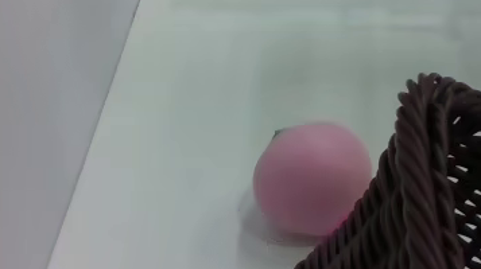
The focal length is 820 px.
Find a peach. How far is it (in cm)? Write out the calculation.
Pixel: (311, 176)
Opposite edges: (276, 226), (344, 128)
Apparent size = sqrt((344 - 276)^2 + (226 - 128)^2) = 119 px
True size ≈ 6.6 cm
Distance = focal length * true size / apparent size = 820 * 6.6 / 119 = 45.5 cm
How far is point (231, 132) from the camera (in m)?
0.531
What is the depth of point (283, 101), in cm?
54.9
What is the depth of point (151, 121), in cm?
54.8
